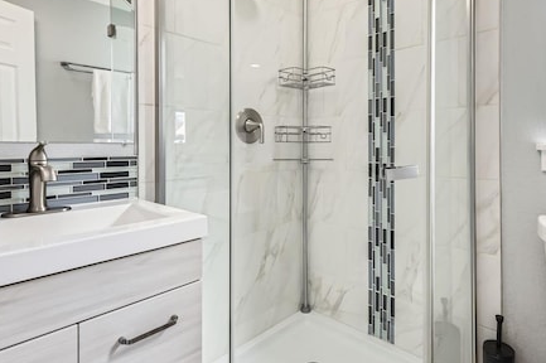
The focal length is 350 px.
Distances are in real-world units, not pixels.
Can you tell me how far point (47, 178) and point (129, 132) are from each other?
334mm

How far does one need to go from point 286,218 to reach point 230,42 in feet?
2.46

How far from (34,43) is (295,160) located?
97 centimetres

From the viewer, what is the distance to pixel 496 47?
1303mm

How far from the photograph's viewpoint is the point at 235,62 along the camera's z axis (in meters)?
1.20

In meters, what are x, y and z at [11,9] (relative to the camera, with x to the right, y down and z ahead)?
(-0.76, -0.51, 1.04)

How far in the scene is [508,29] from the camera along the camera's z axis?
1.27 m

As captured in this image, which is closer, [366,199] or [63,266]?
[63,266]

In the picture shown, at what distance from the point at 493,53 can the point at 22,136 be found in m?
1.69

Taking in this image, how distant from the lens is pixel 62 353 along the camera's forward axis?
0.74m

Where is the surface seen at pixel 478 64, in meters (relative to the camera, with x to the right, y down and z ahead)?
(0.85, -0.49, 1.36)

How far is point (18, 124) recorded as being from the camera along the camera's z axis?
3.53 feet

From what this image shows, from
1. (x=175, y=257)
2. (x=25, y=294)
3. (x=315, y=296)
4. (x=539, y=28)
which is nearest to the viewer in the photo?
(x=25, y=294)

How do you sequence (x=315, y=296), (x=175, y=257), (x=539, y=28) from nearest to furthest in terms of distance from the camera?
1. (x=175, y=257)
2. (x=539, y=28)
3. (x=315, y=296)

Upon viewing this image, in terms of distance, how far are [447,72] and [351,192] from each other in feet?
2.00

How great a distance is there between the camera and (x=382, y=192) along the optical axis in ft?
4.63

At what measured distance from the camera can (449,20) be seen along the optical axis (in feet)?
3.88

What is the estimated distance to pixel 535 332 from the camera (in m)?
1.32

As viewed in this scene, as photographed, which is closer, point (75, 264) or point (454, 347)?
point (75, 264)

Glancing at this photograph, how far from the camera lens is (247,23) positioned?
3.97 ft

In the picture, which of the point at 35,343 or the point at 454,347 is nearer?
the point at 35,343

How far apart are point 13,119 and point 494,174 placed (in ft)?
5.54

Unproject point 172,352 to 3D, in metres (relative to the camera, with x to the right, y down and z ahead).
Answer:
(-0.24, 0.41, 0.92)
